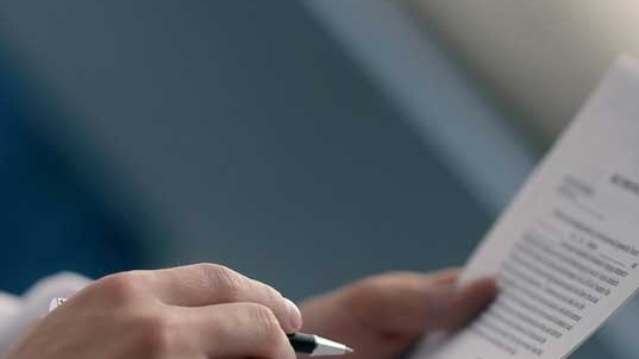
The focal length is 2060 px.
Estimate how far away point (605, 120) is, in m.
0.951
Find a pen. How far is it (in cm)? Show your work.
Location: (295, 339)
Edges: (50, 301), (350, 351)
Size in pixels = sqrt((350 - 50)**2 + (351 - 301)**2) = 304 px
Physical size ~ 12.5 cm
Distance = focal length * physical size / size in pixels = 2060 * 12.5 / 304 = 84.7 cm
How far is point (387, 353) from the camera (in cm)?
101.4
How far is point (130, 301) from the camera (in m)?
0.800
